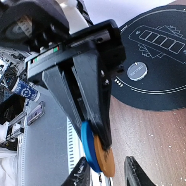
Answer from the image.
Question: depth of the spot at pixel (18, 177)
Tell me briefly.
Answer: The distance from the camera to the spot at pixel (18, 177) is 0.522 meters.

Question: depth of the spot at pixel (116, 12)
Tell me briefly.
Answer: The distance from the camera to the spot at pixel (116, 12) is 0.526 meters.

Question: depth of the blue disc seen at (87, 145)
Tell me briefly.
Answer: The distance from the camera to the blue disc seen at (87, 145) is 0.087 meters.

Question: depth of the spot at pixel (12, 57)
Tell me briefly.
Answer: The distance from the camera to the spot at pixel (12, 57) is 1.128 meters.

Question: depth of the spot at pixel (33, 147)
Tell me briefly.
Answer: The distance from the camera to the spot at pixel (33, 147) is 0.535 meters.

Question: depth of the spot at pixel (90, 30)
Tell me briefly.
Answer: The distance from the camera to the spot at pixel (90, 30) is 0.106 meters.

